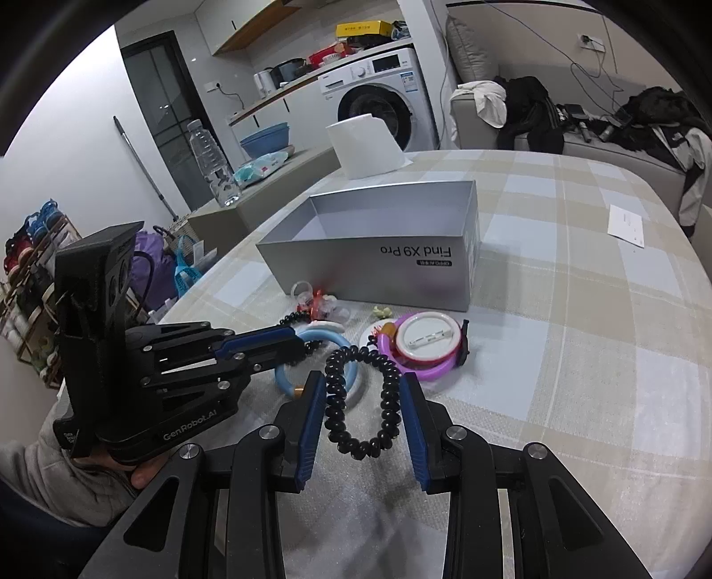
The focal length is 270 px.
Input: Let me know the depth of the spot at x=362, y=101.
A. 1812mm B. 1172mm C. 758mm D. 490mm
Output: B. 1172mm
Input: From the spot at x=277, y=111, how far is the spot at x=230, y=379?
A. 3635mm B. 2096mm C. 1208mm
Output: B. 2096mm
Input: Is it the case that the spot at x=246, y=221 is closer to the camera than the spot at x=483, y=250?
A. Yes B. No
Output: B. No
Input: Is the spot at x=277, y=111 nearer the camera than the spot at x=230, y=379 is?
A. No B. Yes
Output: A. No
Input: What's the depth to the spot at x=333, y=365?
A. 199mm B. 127mm C. 484mm D. 310mm
Output: B. 127mm
Input: Guess how far the spot at x=507, y=410 is from the lens.
A. 196mm B. 132mm
Output: B. 132mm
